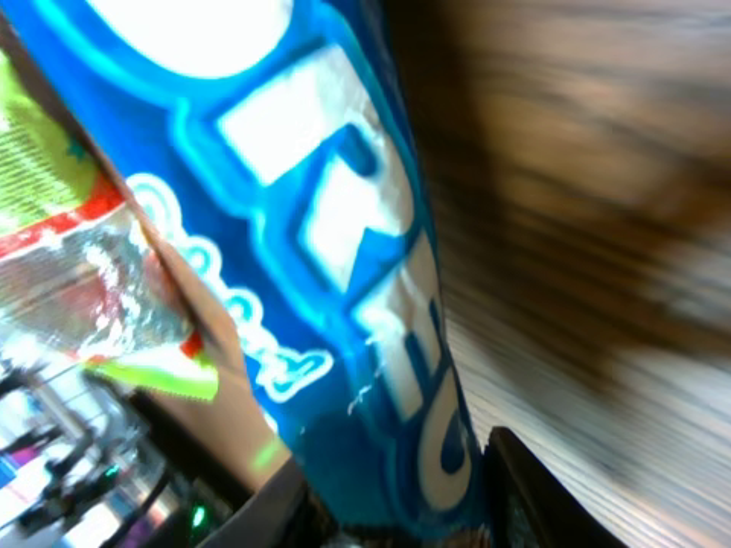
**How far is the green packet at (54, 283) laterally from where the fingertips are?
1: left: 6.0 inches 2: right: 6.0 inches**
1

**How far is the green packet at (54, 283) beyond where the jaws currently end, along the gripper axis?
1: 7.0 inches 2: 4.4 inches 3: 11.2 inches 4: 17.7 inches**
2

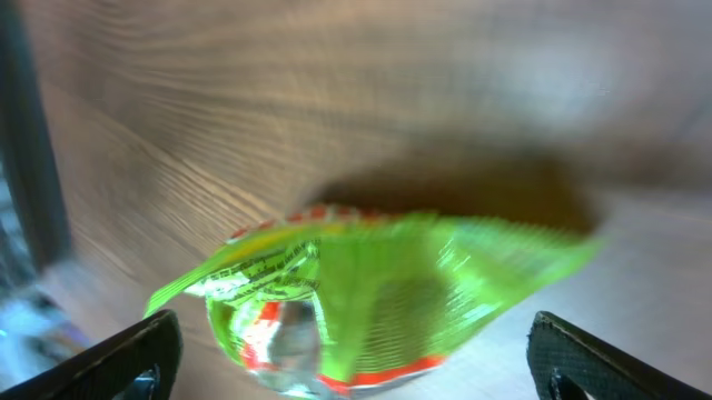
**How far is the green packet at (402, 281) laterally from where the fingertips are?**
right: 0.7 inches

**How far is the green packet at (402, 281) beyond where the jaws currently end, along the gripper axis?
1: 3.2 inches 2: 6.4 inches 3: 0.8 inches 4: 1.6 inches**
4

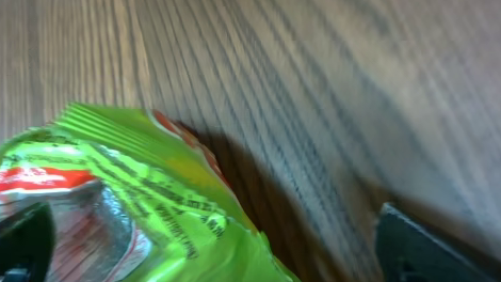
**How far is the green packet at (156, 228) laterally from where the fingertips are?**
left: 0.7 inches

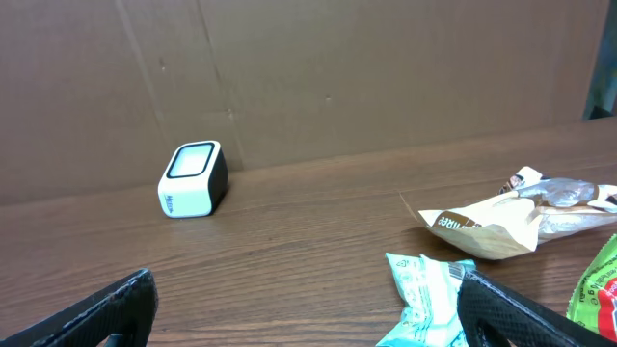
**How far is the green packet at (592, 307) laterally from where the fingertips are?
1: right: 7.4 inches 2: left: 7.4 inches**
1

